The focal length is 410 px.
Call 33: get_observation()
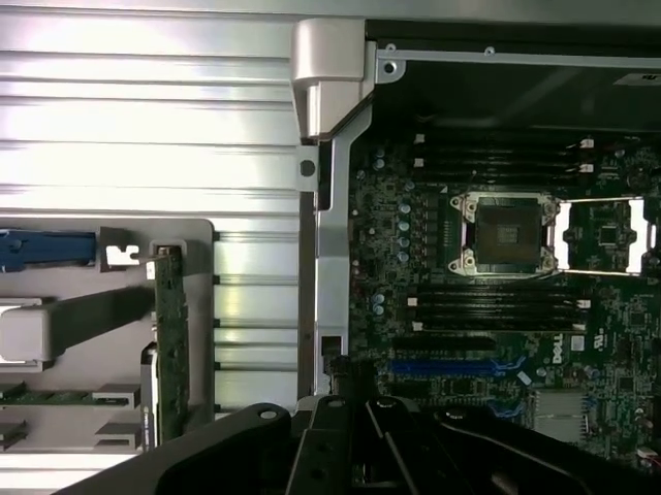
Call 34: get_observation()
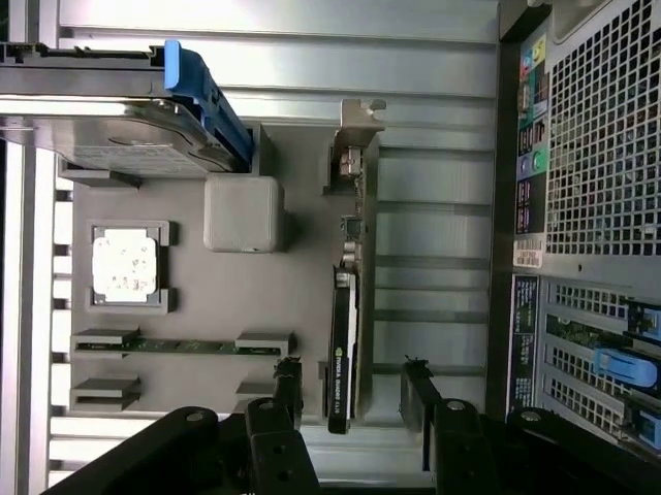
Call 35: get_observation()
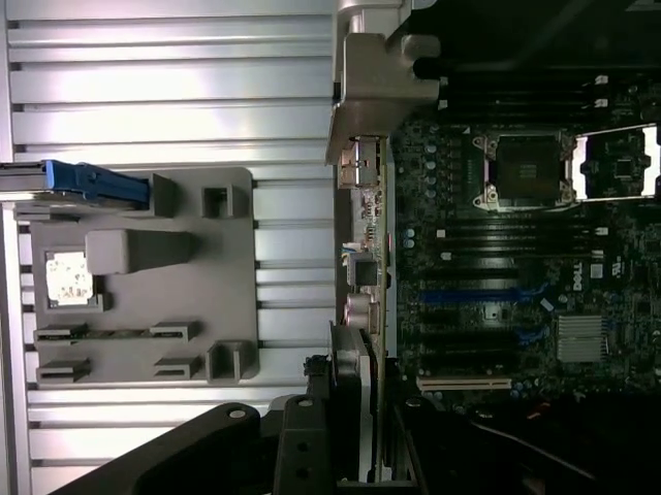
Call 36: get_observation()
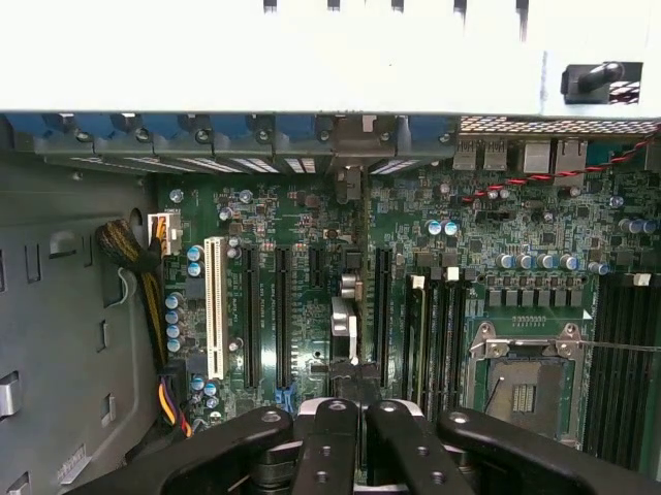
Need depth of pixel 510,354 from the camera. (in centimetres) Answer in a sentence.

The distance between the lens and pixel 510,354 is 25.9cm.

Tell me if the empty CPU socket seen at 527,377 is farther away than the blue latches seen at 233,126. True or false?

True.

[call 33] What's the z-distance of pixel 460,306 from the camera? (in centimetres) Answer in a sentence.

Along the camera's viewing axis, pixel 460,306 is 35.2cm out.

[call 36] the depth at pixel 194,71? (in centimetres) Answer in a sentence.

The camera depth at pixel 194,71 is 9.4cm.

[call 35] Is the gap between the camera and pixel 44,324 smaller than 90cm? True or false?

True.

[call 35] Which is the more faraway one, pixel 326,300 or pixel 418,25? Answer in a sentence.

Comparing pixel 418,25 and pixel 326,300, the more distant object is pixel 326,300.

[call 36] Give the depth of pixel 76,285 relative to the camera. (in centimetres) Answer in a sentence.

Along the camera's viewing axis, pixel 76,285 is 17.4cm out.

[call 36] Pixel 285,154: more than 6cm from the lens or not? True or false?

True.

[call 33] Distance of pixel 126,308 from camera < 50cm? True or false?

True.

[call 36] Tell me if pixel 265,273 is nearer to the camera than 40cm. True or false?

True.

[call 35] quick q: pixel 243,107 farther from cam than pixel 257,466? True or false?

True.

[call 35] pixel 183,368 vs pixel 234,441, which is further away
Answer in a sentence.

Of pixel 183,368 and pixel 234,441, the one farther from the camera is pixel 183,368.

